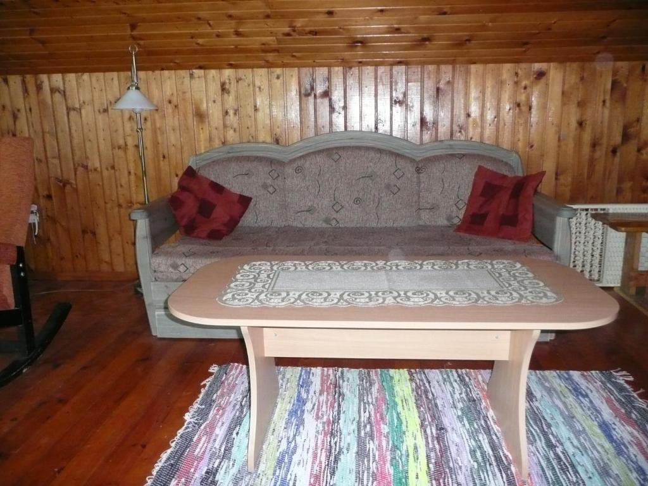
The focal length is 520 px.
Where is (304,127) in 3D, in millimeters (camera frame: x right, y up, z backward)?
(-127, 733, -3326)

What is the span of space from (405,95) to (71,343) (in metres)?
2.34

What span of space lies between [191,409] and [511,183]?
1989 millimetres

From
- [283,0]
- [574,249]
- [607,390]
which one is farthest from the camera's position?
[574,249]

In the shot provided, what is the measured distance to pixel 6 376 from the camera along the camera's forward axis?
2107mm

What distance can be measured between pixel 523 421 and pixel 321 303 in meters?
0.72

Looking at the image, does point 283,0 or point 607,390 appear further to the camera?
point 283,0

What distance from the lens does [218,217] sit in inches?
114

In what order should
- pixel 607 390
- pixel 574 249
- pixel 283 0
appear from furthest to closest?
pixel 574 249
pixel 283 0
pixel 607 390

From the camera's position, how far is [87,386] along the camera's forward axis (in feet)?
7.09

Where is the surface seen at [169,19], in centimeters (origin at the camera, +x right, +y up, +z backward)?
(-83, 121, -282)

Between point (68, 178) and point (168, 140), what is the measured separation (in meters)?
0.76

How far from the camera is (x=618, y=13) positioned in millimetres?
2697

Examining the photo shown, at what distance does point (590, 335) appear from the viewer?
257 centimetres

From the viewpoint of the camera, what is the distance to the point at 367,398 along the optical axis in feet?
6.61

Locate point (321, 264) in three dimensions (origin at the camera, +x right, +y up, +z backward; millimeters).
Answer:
(-11, -79, -1957)

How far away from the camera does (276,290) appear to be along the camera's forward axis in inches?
65.2

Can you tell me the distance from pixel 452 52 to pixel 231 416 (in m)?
2.34

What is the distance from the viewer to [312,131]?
10.9 ft

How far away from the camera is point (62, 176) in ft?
11.6

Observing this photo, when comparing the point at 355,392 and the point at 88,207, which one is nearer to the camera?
the point at 355,392

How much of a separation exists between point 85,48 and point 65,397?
206 centimetres

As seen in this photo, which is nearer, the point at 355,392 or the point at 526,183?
the point at 355,392
